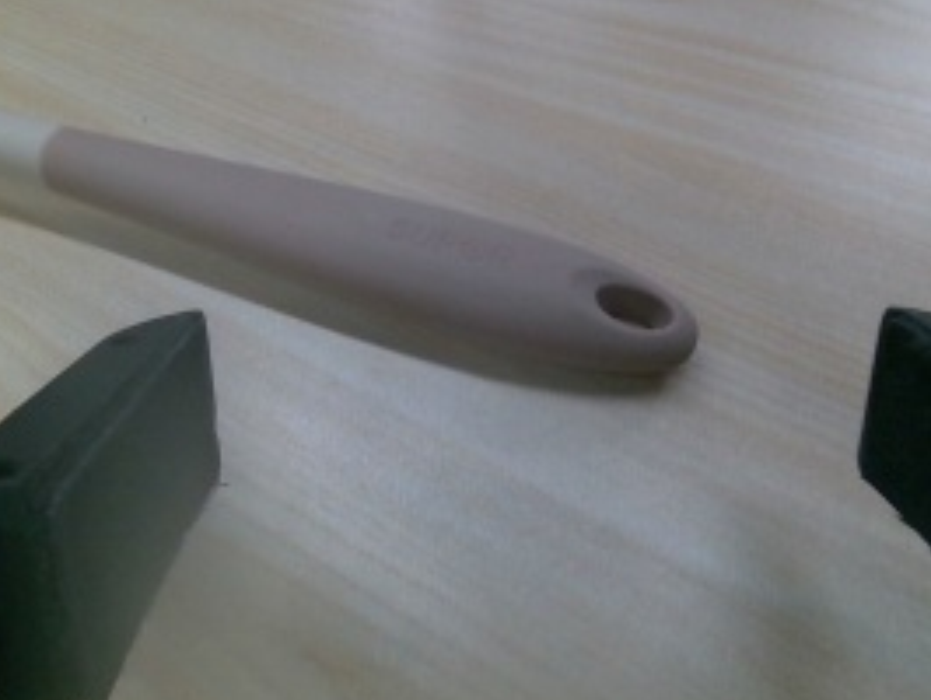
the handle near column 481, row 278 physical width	19 mm
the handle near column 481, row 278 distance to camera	131 mm
